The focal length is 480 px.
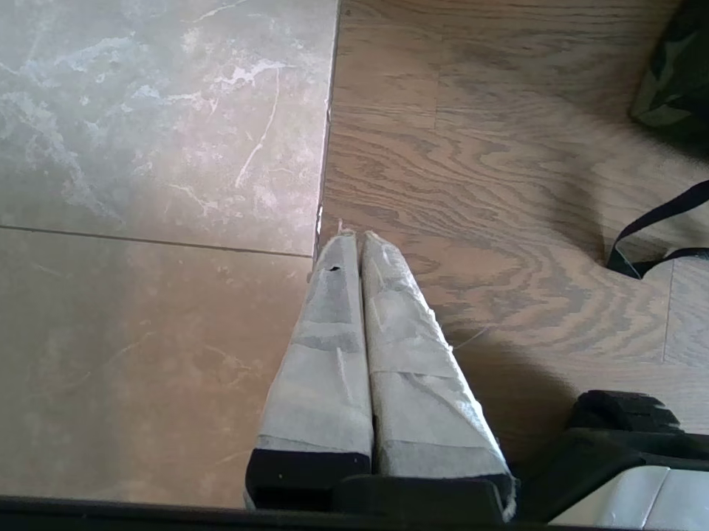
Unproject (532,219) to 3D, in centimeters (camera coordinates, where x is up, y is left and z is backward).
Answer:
(5.5, -21.5, -58.4)

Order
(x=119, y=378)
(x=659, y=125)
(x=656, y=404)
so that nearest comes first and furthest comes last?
(x=656, y=404)
(x=119, y=378)
(x=659, y=125)

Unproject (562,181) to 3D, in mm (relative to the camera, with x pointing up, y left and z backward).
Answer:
(102, -250, -587)

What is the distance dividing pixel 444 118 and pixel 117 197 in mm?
399

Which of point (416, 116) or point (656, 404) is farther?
point (416, 116)

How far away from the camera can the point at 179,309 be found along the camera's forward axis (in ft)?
1.77

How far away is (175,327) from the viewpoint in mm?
540

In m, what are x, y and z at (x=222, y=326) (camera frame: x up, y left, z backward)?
(-0.071, 0.153, -0.546)

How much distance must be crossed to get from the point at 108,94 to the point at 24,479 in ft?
1.55

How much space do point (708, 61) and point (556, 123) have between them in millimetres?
145

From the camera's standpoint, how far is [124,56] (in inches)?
21.31

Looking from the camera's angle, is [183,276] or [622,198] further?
[622,198]

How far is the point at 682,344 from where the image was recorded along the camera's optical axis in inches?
23.53

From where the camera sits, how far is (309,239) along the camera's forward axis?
560mm

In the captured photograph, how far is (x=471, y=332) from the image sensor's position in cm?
57.9

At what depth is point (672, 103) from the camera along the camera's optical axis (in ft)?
1.75

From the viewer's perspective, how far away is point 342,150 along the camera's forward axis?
0.57 m

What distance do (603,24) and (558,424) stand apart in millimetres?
484

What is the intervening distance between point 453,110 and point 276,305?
12.36 inches

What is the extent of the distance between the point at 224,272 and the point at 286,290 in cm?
7.7

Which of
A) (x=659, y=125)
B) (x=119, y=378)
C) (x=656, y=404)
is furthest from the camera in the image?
(x=659, y=125)

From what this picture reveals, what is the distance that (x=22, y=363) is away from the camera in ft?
1.73
